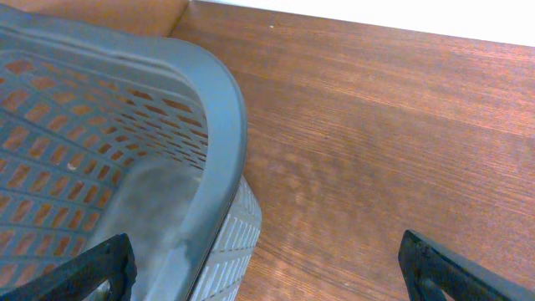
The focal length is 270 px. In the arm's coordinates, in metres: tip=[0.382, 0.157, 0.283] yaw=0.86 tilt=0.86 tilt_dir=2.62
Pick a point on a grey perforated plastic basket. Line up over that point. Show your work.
Grey perforated plastic basket: pixel (115, 97)
Going straight down, the gripper lands at: (313, 258)
Error right in the picture ≈ -0.158 m
Error up in the picture ≈ 0.130 m
Picture right, in the arm's axes = (cos(yaw), sin(yaw)) = (cos(0.86), sin(0.86)) = (0.652, 0.758)
Picture up, in the arm's axes = (-sin(yaw), cos(yaw)) = (-0.758, 0.652)
Move = error right × picture right + error up × picture up = -0.158 × (0.652, 0.758) + 0.130 × (-0.758, 0.652) = (-0.202, -0.035) m
Goal = tip + move = (0.382, 0.157) + (-0.202, -0.035) = (0.180, 0.122) m
Length of the move = √((-0.202)² + (-0.035)²) = 0.205 m
Lined up before the move (within 0.02 m)? 0.205 ≥ 0.02, so no
